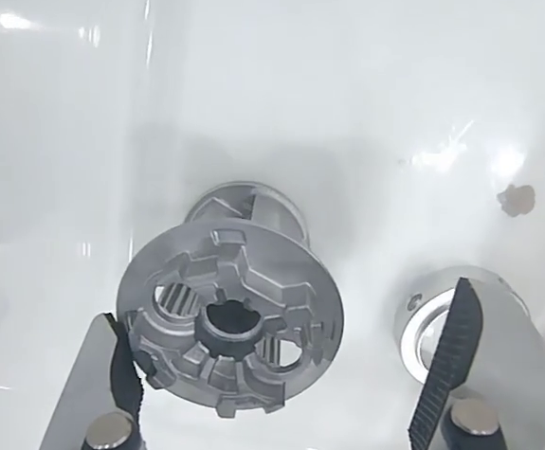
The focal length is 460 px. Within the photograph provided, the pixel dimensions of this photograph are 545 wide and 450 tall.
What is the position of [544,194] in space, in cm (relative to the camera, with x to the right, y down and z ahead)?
(9.8, -1.0, 16.2)

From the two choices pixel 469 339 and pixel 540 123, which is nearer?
pixel 469 339

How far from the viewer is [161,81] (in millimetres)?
152

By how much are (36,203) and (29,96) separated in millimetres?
37

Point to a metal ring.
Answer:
[415, 324]

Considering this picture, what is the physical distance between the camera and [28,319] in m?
0.187

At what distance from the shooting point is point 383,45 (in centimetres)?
14.6

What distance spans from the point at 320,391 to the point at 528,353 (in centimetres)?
12.6

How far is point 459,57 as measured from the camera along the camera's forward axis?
146mm

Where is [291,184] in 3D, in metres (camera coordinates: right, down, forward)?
(0.005, -0.013, 0.164)

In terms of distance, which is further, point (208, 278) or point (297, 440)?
point (297, 440)

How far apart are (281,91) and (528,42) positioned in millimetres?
80

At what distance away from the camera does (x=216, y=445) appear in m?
0.214

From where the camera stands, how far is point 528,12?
141 millimetres

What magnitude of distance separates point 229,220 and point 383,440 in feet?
0.527

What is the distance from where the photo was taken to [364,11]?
14.2 cm

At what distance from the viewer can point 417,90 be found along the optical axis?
150 millimetres

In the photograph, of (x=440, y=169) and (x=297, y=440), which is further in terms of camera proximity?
(x=297, y=440)

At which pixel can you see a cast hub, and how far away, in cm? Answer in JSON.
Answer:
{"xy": [229, 319], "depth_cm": 11.4}
